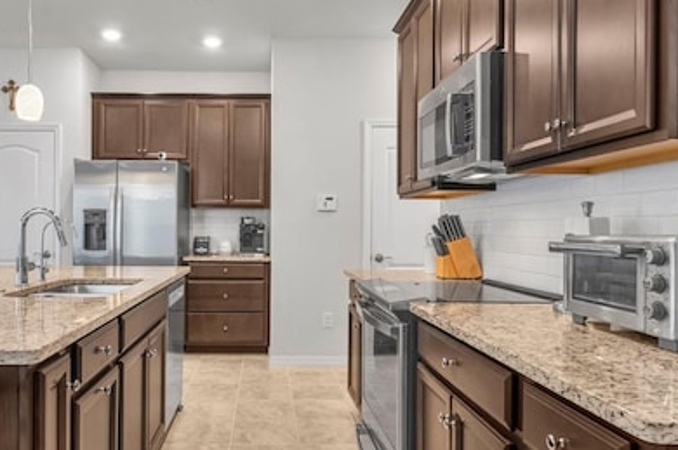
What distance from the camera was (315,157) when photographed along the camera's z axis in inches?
187

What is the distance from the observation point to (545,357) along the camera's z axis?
1.21m

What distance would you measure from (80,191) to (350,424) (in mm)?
3189

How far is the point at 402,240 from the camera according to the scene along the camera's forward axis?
4853 mm

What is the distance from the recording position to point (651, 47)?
1.32 meters

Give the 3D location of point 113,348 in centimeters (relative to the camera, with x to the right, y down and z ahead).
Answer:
(-77, 42, 180)

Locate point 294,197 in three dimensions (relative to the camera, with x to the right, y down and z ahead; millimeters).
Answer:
(-396, -240, 4728)

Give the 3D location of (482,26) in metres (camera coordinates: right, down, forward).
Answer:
(0.53, -0.75, 2.18)

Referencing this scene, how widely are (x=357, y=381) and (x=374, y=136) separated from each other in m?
2.27

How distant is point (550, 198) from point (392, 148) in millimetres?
2541

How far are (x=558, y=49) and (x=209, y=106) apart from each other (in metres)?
4.25

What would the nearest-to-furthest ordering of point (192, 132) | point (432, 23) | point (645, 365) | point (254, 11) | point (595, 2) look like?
point (645, 365)
point (595, 2)
point (432, 23)
point (254, 11)
point (192, 132)

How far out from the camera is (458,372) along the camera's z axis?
1.61m

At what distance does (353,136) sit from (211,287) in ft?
6.21

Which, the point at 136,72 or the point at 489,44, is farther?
the point at 136,72

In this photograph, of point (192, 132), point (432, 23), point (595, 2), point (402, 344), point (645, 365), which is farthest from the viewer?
point (192, 132)

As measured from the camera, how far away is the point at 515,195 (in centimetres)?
271

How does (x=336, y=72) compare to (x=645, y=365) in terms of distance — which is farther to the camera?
(x=336, y=72)

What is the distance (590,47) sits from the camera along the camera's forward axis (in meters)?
1.54

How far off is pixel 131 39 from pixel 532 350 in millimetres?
4477

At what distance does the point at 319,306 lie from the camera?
15.6 ft

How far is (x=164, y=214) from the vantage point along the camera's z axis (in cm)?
487
